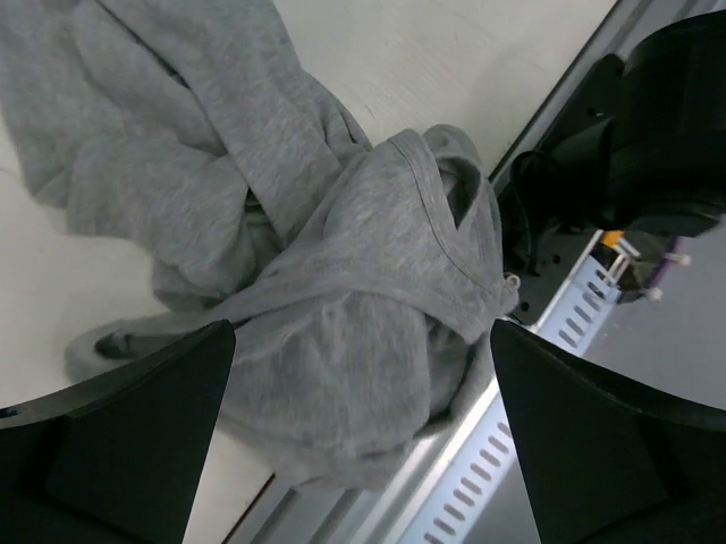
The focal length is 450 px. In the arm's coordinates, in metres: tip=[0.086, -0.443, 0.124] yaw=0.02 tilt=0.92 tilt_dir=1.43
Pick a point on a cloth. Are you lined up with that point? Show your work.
Cloth: at (363, 329)
Spot straight below the gripper: (334, 316)
Offset right in the image: about 0.016 m
Offset up in the image: about -0.007 m
Image right, in the arm's axes = (cos(yaw), sin(yaw)) = (cos(0.02), sin(0.02)) = (1.000, 0.020)
Image up, in the arm's axes = (-sin(yaw), cos(yaw)) = (-0.020, 1.000)
Move = offset right * image right + offset up * image up = 0.016 * (1.000, 0.020) + (-0.007) * (-0.020, 1.000) = (0.016, -0.007) m
Target = tip + move = (0.086, -0.443) + (0.016, -0.007) = (0.102, -0.450) m
Length of the move = sqrt(0.016^2 + (-0.007)^2) = 0.017 m
Lined up (within 0.02 m)? 0.017 < 0.02, so yes
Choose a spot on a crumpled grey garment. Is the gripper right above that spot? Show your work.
Crumpled grey garment: at (340, 227)
Spot straight below the gripper: (334, 316)
Offset right in the image: about 0.003 m
Offset up in the image: about 0.043 m
Image right, in the arm's axes = (cos(yaw), sin(yaw)) = (cos(0.02), sin(0.02)) = (1.000, 0.020)
Image up, in the arm's axes = (-sin(yaw), cos(yaw)) = (-0.020, 1.000)
Move = offset right * image right + offset up * image up = 0.003 * (1.000, 0.020) + 0.043 * (-0.020, 1.000) = (0.002, 0.043) m
Target = tip + move = (0.086, -0.443) + (0.002, 0.043) = (0.088, -0.400) m
Length of the move = sqrt(0.002^2 + 0.043^2) = 0.043 m
Lined up (within 0.02 m)? 0.043 >= 0.02, so no
